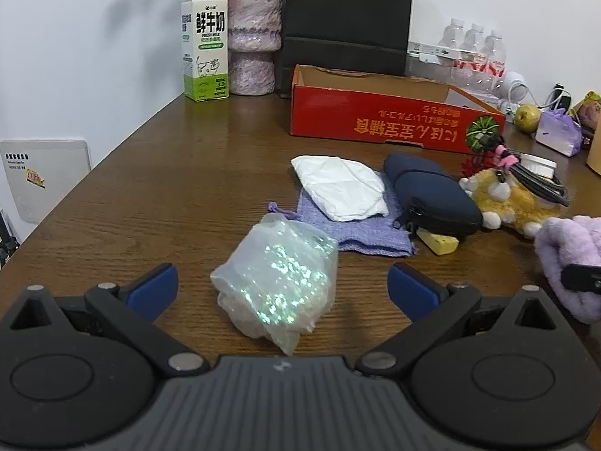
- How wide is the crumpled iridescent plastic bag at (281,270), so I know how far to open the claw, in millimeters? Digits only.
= 55
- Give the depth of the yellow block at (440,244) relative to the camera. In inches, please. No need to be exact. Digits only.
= 9
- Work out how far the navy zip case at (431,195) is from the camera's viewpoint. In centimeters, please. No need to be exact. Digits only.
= 25
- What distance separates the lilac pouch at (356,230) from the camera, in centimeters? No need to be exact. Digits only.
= 25
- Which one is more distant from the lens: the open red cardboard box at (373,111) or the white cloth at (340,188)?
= open red cardboard box
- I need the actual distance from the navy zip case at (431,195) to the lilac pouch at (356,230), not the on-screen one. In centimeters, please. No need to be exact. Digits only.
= 7
